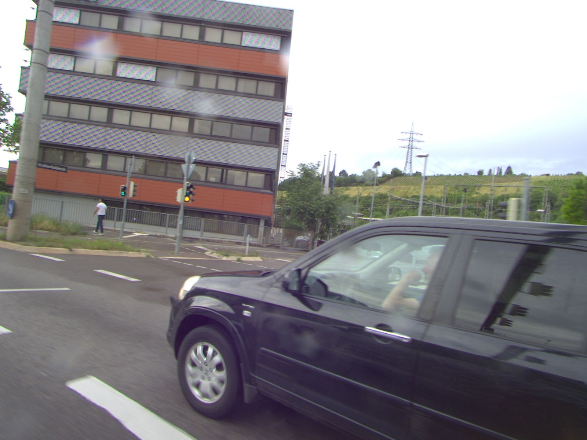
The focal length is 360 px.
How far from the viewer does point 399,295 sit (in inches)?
139

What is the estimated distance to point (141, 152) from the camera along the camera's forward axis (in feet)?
102

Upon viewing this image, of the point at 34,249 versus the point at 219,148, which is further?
the point at 219,148

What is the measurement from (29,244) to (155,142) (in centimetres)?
2190

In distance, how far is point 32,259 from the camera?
9.26 meters

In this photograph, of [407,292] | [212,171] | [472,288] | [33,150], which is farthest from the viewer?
[212,171]

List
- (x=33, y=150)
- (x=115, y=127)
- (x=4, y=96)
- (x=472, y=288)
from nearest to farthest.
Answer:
(x=472, y=288)
(x=33, y=150)
(x=4, y=96)
(x=115, y=127)

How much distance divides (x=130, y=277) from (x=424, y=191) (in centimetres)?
1511

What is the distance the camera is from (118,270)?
9.23 meters

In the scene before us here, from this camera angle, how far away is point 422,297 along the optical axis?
3402 millimetres

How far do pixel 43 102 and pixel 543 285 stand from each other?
47.0 ft

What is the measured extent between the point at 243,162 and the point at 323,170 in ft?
25.4

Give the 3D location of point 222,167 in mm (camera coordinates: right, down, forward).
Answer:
(-6245, -4483, 31695)

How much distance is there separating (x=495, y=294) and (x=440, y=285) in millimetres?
366

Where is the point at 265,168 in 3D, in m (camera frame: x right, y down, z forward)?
(-2.47, -4.32, 31.68)

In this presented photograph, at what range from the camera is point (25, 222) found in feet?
37.3

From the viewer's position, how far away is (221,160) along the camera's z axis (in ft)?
103

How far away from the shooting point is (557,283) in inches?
69.2

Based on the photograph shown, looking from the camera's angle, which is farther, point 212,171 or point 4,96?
point 212,171

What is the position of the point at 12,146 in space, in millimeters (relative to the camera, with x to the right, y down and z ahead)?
(-14641, -3684, 18414)

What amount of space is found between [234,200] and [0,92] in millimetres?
17253

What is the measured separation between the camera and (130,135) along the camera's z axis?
3113cm

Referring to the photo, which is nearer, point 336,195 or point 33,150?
point 33,150
